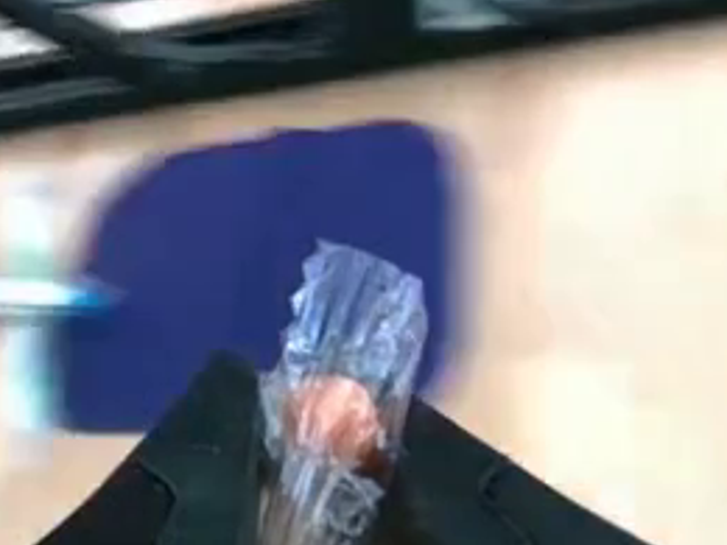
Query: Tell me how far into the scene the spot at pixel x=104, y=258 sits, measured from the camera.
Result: That's 43.0 centimetres.
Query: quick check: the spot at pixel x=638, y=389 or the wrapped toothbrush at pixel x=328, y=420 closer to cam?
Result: The wrapped toothbrush at pixel x=328, y=420, by the look of it.
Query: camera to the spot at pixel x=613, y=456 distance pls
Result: Approximately 30.7 centimetres.
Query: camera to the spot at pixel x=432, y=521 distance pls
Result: Around 6.9 centimetres.
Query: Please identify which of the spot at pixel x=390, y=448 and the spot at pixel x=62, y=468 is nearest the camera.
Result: The spot at pixel x=390, y=448, by the look of it.
